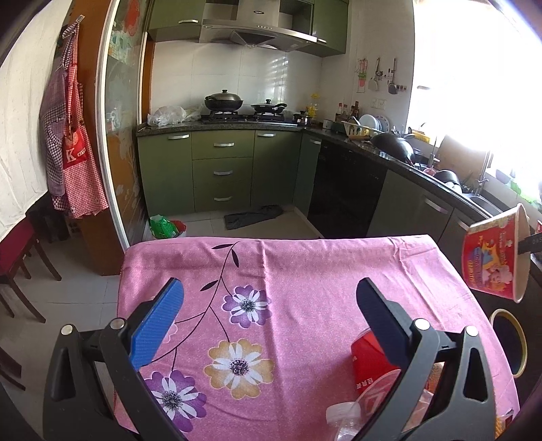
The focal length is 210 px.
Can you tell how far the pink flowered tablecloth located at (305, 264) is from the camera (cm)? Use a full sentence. The range from the camera to the pink flowered tablecloth located at (305, 264) is 31 centimeters.
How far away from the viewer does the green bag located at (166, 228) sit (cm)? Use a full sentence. In this image, the depth of the green bag located at (166, 228) is roughly 114 centimeters.
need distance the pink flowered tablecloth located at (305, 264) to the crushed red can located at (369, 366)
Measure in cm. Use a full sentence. distance from the pink flowered tablecloth located at (305, 264) to the crushed red can located at (369, 366) is roughly 18 centimeters
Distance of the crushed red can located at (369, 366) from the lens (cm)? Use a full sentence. From the lens, the crushed red can located at (369, 366) is about 15 centimeters away.
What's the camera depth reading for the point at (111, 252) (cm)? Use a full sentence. The distance between the lens and the point at (111, 252) is 94 centimeters.
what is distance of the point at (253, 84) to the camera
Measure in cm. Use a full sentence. The distance between the lens and the point at (253, 84) is 166 centimeters.
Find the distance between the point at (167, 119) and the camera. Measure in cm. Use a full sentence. Along the camera's viewing axis, the point at (167, 119) is 133 centimeters out.
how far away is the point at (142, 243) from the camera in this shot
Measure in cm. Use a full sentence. The estimated depth of the point at (142, 243) from the camera is 29 centimeters.
